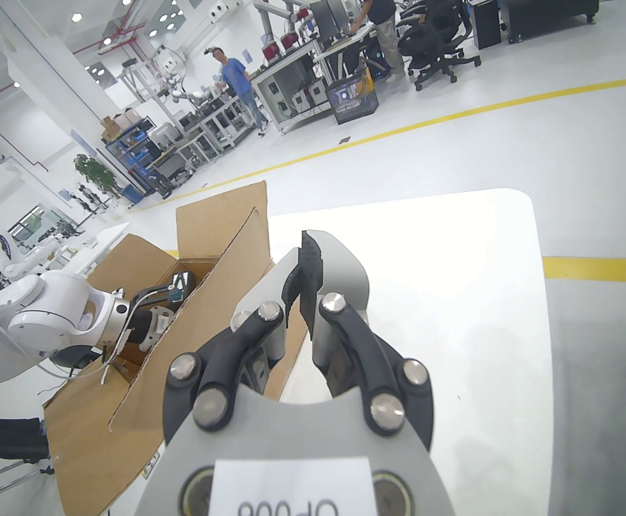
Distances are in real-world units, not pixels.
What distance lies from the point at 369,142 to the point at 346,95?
0.903 metres

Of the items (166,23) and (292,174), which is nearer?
(292,174)

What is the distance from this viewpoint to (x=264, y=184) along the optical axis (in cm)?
36.1

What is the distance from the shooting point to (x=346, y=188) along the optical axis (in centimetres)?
183.5

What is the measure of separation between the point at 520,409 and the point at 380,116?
2.724m

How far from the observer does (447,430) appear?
0.819 ft

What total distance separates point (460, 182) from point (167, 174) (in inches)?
186.67

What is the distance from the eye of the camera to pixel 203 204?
0.472 metres

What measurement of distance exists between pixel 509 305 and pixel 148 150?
5.322 meters

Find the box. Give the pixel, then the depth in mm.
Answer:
(214,230), 451 mm

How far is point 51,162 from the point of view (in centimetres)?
427.0

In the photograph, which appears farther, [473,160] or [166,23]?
[166,23]

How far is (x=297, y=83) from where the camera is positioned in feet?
10.582

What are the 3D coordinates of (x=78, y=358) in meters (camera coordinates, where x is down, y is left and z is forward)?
(0.879, 1.794, 1.742)

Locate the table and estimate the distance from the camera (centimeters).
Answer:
(441, 292), 35.8 centimeters

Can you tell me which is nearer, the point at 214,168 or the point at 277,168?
the point at 277,168

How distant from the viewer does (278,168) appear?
2.794 m

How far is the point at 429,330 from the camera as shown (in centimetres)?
33.1

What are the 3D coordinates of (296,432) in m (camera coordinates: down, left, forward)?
(0.043, 0.002, 0.053)
